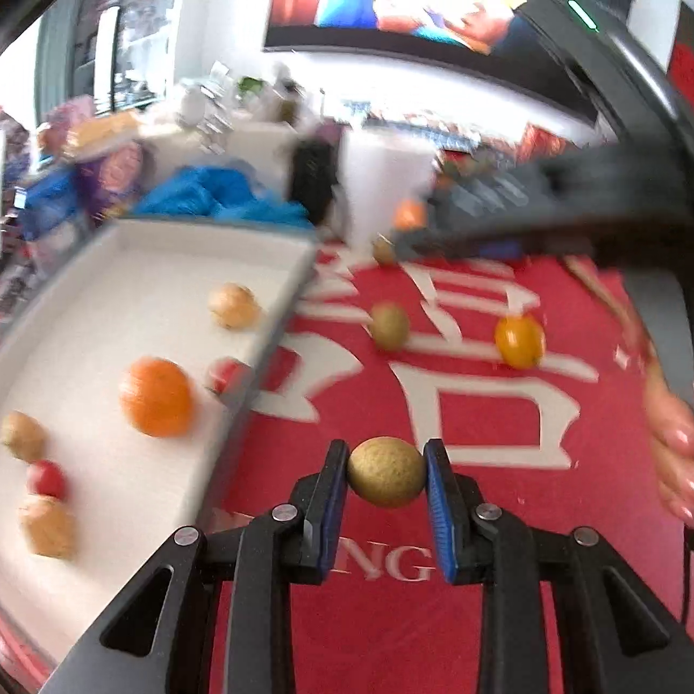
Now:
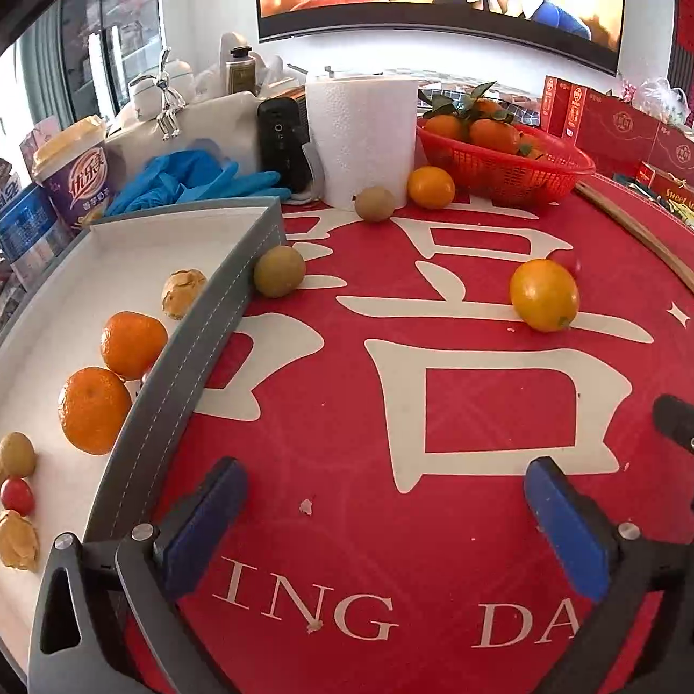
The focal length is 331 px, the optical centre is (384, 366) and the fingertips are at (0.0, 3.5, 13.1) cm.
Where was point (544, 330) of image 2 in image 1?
[519, 367]
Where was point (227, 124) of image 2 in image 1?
[266, 152]
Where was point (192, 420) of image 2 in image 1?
[252, 417]
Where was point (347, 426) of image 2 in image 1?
[385, 427]
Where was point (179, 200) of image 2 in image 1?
[217, 215]
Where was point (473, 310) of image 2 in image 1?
[467, 348]
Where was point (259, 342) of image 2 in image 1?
[304, 357]
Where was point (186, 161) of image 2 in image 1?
[222, 178]
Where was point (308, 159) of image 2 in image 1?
[333, 200]
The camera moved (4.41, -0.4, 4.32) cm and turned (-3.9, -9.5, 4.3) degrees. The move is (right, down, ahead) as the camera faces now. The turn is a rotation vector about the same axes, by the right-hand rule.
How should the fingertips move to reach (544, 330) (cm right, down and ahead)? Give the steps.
In image 1: (519, 367)
Lens distortion: significant, but it mostly cancels in the depth
With the camera's turn undone = (519, 367) rotated by (3.9, 9.5, -4.3) degrees = (588, 330)
Parallax in x = 588 − 544 = 44 px
Pixels from centre = 588 − 384 = 204 px
Depth = (focal length × move right − pixels from centre × move ahead) / parallax = (331 × 4.41 − 204 × 4.32) / 44 = (1459.71 − 881.28) / 44 = 578.43 / 44 = 13.1 cm
Right of the camera ≈ 6.9 cm
Down from the camera ≈ -1.6 cm
From the fingertips = (right, down, depth) − fingertips = (6.9, -1.6, 13.1) − (0.0, 3.5, 13.1) = (6.9, -5.1, 0.0) cm
Would the fingertips close on that exact spot? no
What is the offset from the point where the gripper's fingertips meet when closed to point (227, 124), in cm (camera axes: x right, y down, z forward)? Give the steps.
In image 1: (266, 152)
Lens distortion: too large to triangulate
Estimated depth ≈ 18.1 cm
Right of the camera ≈ -12.0 cm
Down from the camera ≈ -18.5 cm
From the fingertips = (right, down, depth) − fingertips = (-12.0, -18.5, 18.1) − (0.0, 3.5, 13.1) = (-12.0, -22.0, 5.0) cm
Would the fingertips close on that exact spot? no
